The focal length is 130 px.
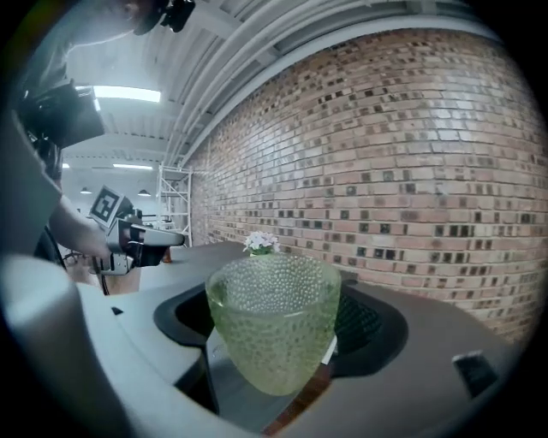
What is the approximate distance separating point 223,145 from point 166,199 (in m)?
2.484

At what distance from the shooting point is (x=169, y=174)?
209.0cm

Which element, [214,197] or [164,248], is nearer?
[164,248]

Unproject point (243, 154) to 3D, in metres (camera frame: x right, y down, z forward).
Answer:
(-0.290, -0.572, 1.117)

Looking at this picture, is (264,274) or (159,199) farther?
(159,199)

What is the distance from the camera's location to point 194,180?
6.995ft

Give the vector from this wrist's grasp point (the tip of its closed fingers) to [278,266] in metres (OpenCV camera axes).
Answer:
(0.010, -0.013, -0.010)

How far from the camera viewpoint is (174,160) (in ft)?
9.517

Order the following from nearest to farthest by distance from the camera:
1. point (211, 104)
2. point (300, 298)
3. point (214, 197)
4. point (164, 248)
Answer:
point (300, 298)
point (164, 248)
point (214, 197)
point (211, 104)

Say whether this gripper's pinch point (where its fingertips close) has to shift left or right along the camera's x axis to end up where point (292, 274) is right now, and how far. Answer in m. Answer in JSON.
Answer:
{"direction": "right", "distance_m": 0.021}

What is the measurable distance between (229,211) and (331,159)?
1.046 m

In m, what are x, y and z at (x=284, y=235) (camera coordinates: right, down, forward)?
(0.066, 0.132, 0.842)

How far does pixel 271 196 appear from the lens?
2.983 ft

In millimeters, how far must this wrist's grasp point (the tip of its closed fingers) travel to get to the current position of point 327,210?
622

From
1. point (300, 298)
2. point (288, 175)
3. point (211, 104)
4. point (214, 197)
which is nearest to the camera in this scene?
point (300, 298)

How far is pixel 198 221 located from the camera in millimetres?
2002

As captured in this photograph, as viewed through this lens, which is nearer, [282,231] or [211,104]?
[282,231]

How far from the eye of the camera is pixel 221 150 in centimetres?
142.3

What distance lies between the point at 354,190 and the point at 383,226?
0.213 meters

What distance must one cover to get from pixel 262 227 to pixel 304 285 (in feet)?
2.930

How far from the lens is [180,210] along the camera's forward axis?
2744mm

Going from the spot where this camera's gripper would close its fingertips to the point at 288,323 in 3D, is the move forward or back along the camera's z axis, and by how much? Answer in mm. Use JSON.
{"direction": "back", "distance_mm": 58}

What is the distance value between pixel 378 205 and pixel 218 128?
198.1cm

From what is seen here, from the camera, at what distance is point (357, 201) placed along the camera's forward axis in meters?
0.551

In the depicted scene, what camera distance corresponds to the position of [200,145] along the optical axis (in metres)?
1.988

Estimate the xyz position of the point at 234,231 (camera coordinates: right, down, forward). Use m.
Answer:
(-0.404, 0.157, 1.245)

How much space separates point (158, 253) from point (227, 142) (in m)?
1.499
